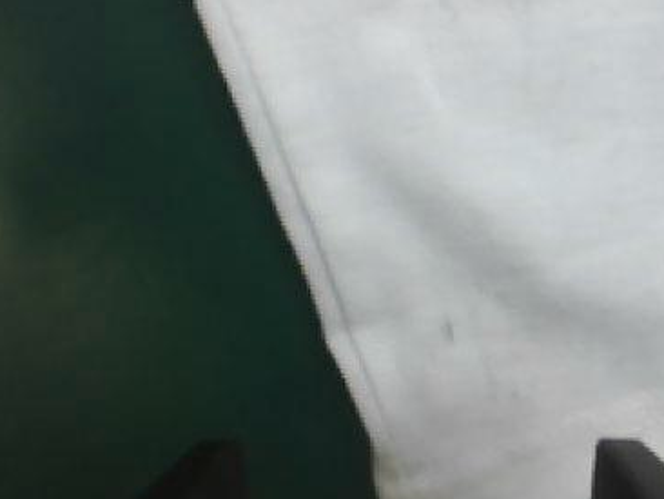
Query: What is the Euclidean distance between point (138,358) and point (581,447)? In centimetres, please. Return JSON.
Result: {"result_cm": 7.8}
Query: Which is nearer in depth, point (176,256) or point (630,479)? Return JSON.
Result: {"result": "point (630,479)"}
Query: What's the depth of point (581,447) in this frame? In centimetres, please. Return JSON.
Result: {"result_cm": 15.8}
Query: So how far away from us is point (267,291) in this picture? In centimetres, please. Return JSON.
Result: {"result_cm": 14.4}
